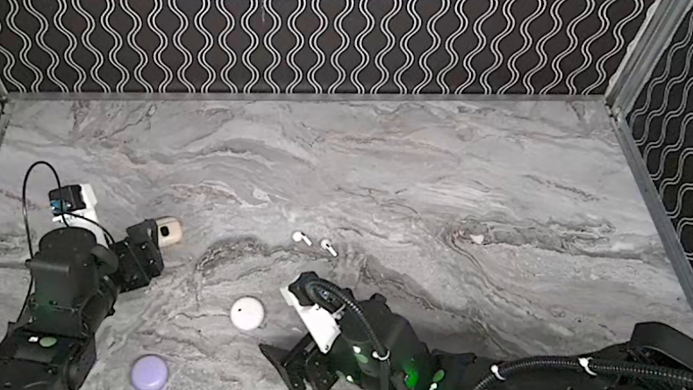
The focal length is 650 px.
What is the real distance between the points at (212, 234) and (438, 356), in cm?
44.8
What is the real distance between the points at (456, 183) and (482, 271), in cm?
17.1
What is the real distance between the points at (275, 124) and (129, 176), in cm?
27.9
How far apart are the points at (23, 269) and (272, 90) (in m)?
0.554
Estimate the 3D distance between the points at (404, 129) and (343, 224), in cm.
24.5
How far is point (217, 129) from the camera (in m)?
1.183
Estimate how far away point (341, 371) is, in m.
0.756
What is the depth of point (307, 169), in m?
1.125
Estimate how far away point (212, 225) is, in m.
1.054
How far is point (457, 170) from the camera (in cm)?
112.2
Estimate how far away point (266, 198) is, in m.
1.086
